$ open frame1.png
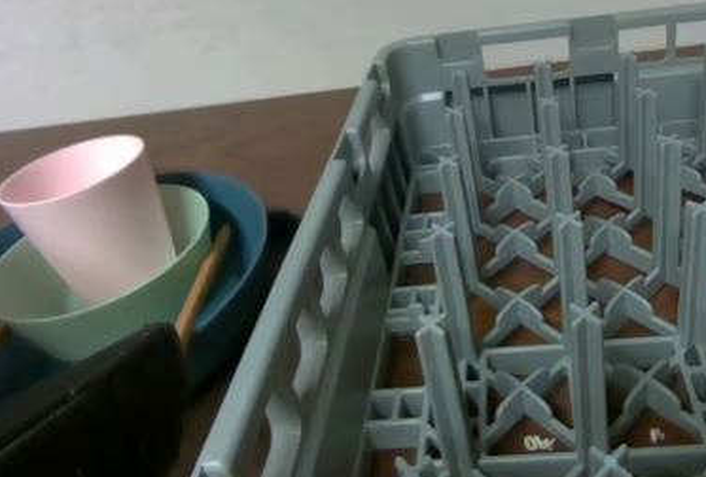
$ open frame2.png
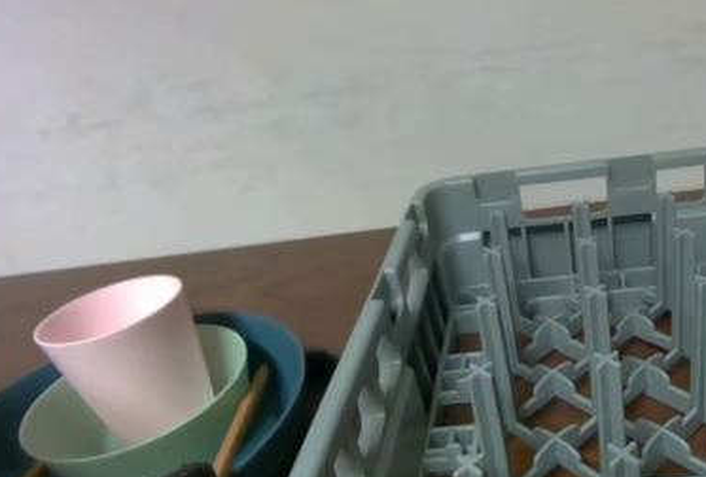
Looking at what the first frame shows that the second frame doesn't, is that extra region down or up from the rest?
down
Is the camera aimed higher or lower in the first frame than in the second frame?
lower
